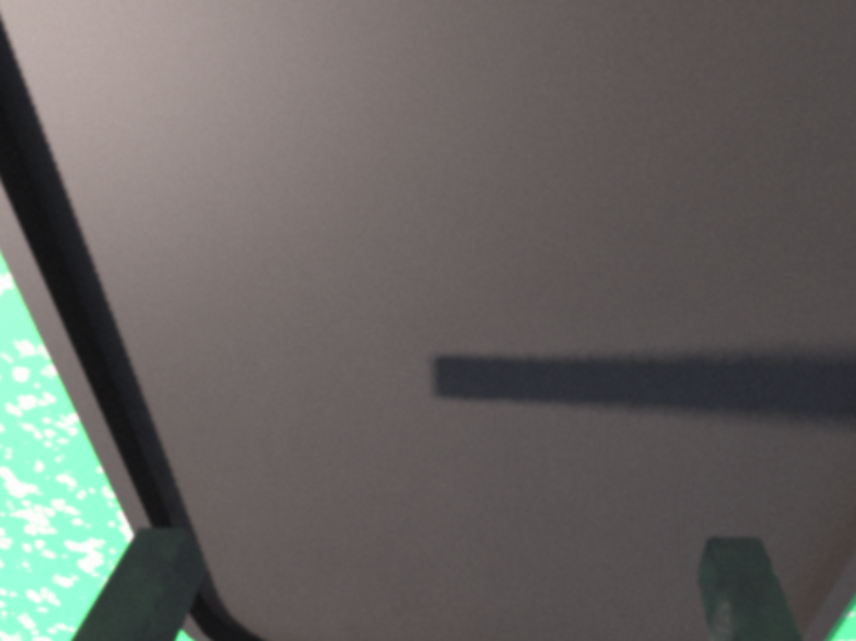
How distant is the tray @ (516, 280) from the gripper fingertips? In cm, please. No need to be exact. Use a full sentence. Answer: Right now, the tray @ (516, 280) is 6 centimetres from the gripper tips.
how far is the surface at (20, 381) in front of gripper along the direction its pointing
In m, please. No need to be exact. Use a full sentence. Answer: The along-axis distance from the fingertips to the surface at (20, 381) works out to 0.06 metres.
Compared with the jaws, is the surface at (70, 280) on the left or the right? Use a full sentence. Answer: Relative to the gripper, the surface at (70, 280) is on the left.
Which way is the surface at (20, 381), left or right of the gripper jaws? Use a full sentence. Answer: The lateral correction needed for the surface at (20, 381) is to the left.
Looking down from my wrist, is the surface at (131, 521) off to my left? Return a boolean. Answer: true
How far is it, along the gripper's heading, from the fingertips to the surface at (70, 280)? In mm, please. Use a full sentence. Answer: The approach-axis offset between the TCP and the surface at (70, 280) is 52 millimetres.
